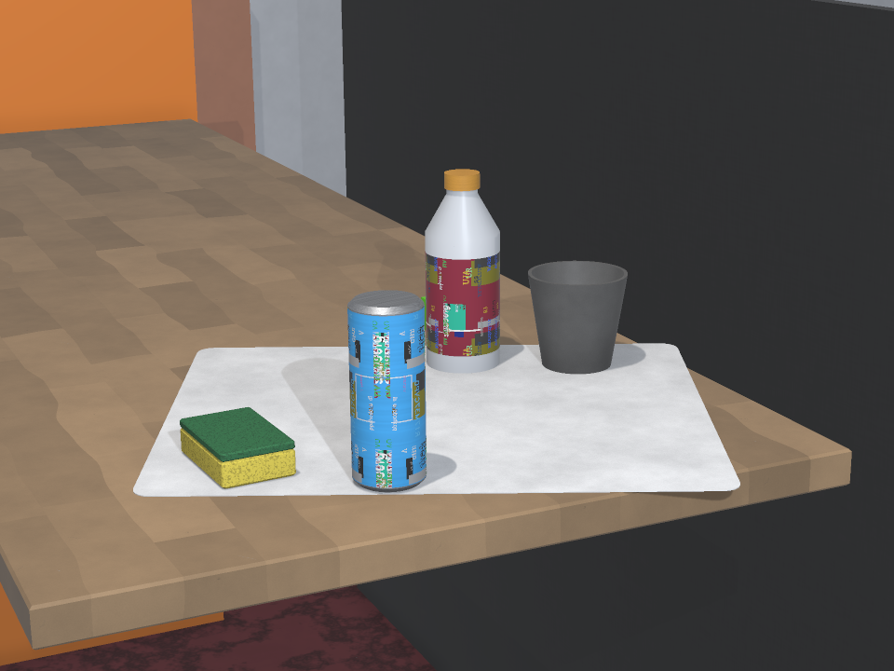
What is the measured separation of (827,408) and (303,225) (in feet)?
2.127

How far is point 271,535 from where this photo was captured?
109.3cm

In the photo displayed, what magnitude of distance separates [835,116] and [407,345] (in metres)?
0.692

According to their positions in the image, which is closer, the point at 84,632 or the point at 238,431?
the point at 84,632

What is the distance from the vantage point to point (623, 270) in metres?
1.422

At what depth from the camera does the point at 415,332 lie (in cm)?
113.3

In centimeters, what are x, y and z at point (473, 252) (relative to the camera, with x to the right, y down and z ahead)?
(2.2, -7.0, 138.8)

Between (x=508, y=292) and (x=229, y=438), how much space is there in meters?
0.540

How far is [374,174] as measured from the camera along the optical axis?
2766 mm

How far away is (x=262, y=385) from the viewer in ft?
4.563

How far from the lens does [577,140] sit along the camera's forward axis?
2122 millimetres

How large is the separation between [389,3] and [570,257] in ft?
2.152

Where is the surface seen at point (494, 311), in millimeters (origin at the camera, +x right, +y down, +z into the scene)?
(40, -20, 1415)

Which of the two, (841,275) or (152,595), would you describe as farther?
(841,275)

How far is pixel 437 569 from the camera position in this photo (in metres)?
2.740

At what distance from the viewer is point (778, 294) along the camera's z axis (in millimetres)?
1768

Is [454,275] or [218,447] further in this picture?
[454,275]

